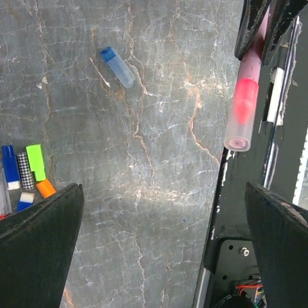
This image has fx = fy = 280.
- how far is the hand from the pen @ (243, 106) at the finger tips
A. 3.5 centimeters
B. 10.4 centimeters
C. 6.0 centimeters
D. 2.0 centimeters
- C
